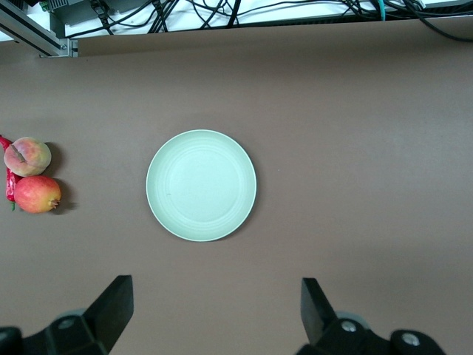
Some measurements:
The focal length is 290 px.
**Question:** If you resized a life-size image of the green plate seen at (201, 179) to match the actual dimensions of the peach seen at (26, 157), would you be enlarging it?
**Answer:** no

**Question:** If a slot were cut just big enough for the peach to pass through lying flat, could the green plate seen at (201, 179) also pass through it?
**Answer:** no

